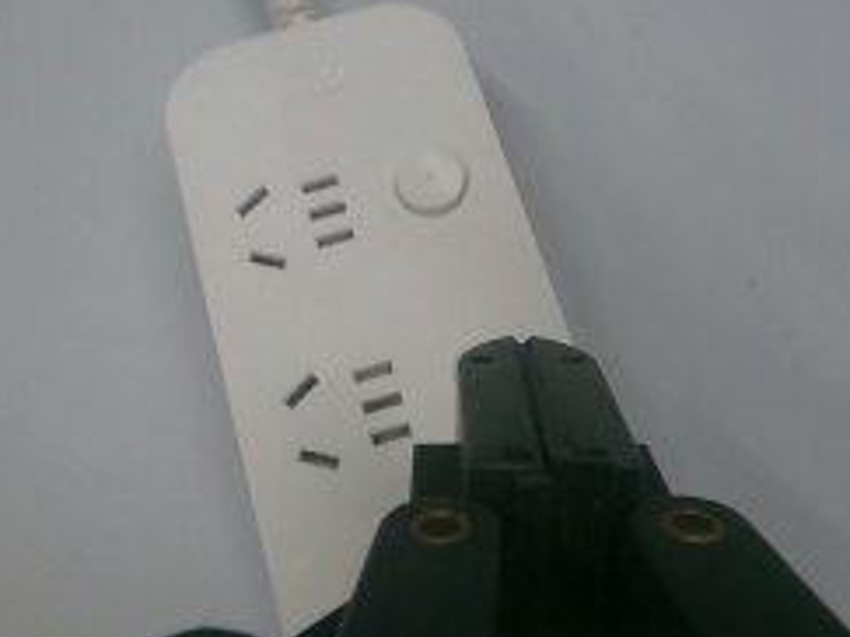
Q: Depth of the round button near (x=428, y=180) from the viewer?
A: Approx. 154 mm
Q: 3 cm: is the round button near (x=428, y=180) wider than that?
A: No
